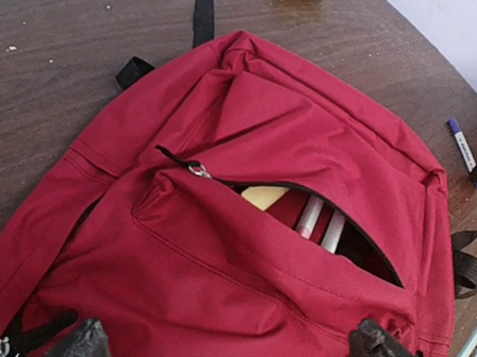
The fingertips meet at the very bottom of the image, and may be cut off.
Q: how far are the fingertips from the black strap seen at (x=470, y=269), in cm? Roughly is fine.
The black strap seen at (x=470, y=269) lies roughly 32 centimetres from the fingertips.
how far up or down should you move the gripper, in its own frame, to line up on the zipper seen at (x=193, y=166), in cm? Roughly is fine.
The up/down move of the end effector in its own frame that lines it up with the zipper seen at (x=193, y=166) is 2 centimetres down.
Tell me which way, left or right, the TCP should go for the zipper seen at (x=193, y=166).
From the hand's current position, the zipper seen at (x=193, y=166) is to the left.
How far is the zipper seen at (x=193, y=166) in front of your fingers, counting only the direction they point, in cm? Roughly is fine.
The fingertips would come level with the zipper seen at (x=193, y=166) after a forward move of 16 centimetres.
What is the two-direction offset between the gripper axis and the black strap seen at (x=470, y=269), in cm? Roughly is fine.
Aligning the claw with the black strap seen at (x=470, y=269) in gripper coordinates takes 24 centimetres to the right and 14 centimetres down.
